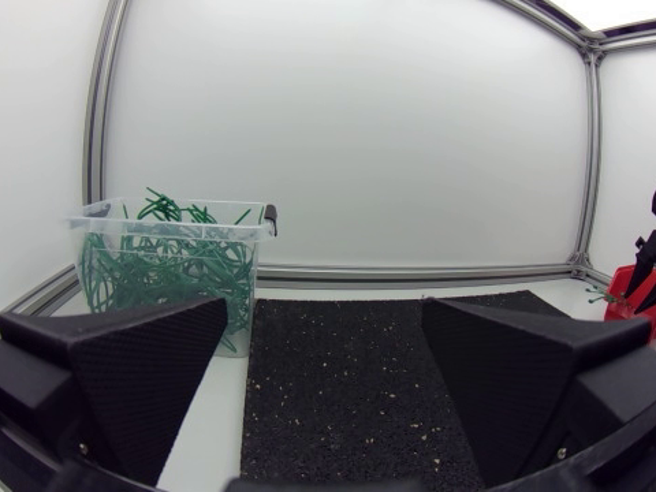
From the camera's viewpoint, the farther of pixel (335, 317) and pixel (532, 361) is pixel (335, 317).
From the camera's viewpoint, the farther of pixel (340, 144) and pixel (146, 395) is pixel (340, 144).
From the camera's viewpoint, the farther of pixel (381, 176) and pixel (395, 319) is pixel (381, 176).
In camera coordinates, pixel (444, 190) has a depth of 65.6 cm.
Between pixel (444, 190) and pixel (340, 144), the distance is 25.9 cm.
The Euclidean distance from pixel (335, 317) to pixel (381, 176) measures 31.2 cm.
